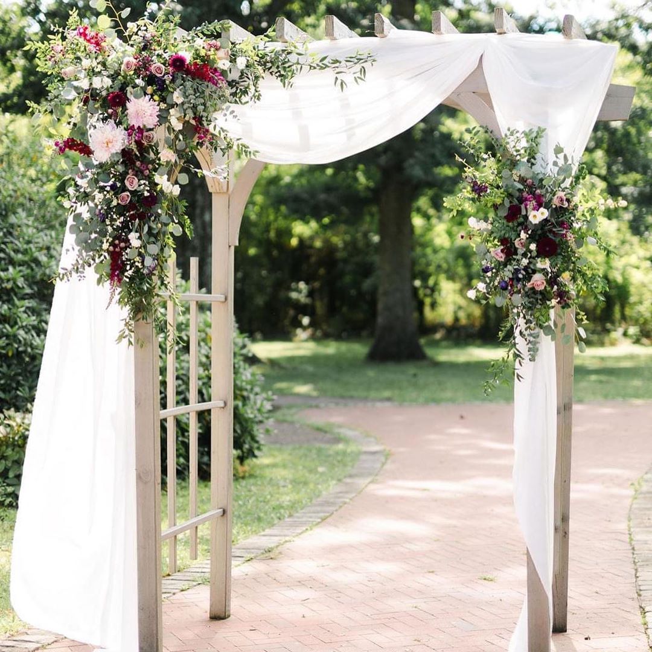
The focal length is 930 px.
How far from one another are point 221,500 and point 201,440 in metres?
3.06

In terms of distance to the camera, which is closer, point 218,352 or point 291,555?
point 218,352

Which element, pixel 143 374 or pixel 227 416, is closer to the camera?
pixel 143 374

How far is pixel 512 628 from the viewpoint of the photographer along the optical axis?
452 centimetres

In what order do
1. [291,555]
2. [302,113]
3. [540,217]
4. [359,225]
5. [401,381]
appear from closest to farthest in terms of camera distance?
[540,217]
[302,113]
[291,555]
[401,381]
[359,225]

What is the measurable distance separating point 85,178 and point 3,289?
393 centimetres

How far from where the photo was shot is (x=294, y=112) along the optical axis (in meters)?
4.34

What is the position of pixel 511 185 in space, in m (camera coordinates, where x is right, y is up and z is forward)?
(0.74, 0.56, 3.72)

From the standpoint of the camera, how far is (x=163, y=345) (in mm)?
6809

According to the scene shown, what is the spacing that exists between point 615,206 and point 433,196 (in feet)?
56.5

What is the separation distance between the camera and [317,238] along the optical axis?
1097 inches

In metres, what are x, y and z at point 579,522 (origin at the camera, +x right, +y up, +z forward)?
(1.82, -1.41, 6.68)

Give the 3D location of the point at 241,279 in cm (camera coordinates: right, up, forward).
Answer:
(-248, 136, 2742)

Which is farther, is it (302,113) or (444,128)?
(444,128)

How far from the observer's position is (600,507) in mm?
7125

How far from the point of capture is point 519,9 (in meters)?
16.3

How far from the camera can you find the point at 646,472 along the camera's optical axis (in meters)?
8.35

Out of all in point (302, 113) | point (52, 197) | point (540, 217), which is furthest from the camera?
point (52, 197)

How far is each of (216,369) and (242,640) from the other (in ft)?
4.32

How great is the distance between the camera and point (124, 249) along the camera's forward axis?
364cm

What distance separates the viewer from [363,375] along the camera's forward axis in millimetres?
17375

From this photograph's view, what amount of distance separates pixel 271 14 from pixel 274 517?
424 inches

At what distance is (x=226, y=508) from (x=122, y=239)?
1684mm
